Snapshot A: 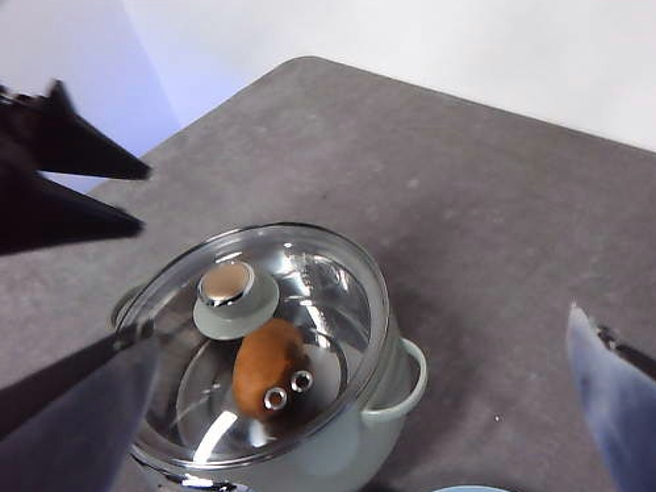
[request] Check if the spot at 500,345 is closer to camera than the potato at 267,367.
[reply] No
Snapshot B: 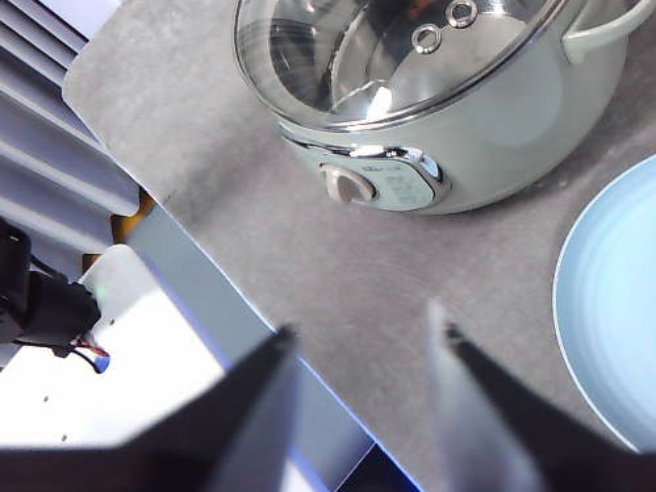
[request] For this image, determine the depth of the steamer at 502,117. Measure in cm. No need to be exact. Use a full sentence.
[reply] The z-distance from the camera to the steamer at 502,117 is 32 cm.
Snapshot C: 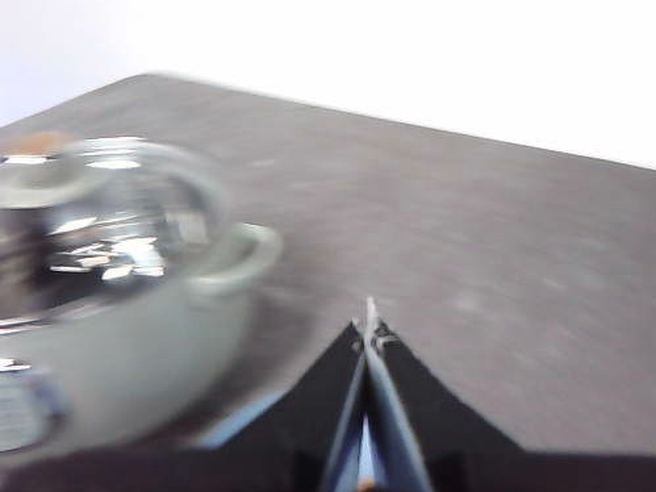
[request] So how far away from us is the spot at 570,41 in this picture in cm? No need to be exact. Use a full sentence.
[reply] By my estimate, the spot at 570,41 is 69 cm from the camera.
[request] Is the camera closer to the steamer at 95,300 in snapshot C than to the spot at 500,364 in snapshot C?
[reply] Yes
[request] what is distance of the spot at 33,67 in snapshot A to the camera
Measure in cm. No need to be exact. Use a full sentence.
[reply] Relative to the camera, the spot at 33,67 in snapshot A sits at a depth of 129 cm.
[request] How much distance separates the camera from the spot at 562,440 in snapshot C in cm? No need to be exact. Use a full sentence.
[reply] The estimated depth of the spot at 562,440 in snapshot C from the camera is 41 cm.
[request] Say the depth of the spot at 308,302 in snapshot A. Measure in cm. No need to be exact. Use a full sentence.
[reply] The distance between the lens and the spot at 308,302 in snapshot A is 60 cm.
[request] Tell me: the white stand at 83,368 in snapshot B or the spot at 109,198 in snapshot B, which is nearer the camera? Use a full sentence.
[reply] Out of the white stand at 83,368 in snapshot B and the spot at 109,198 in snapshot B, closest to the camera is the white stand at 83,368 in snapshot B.
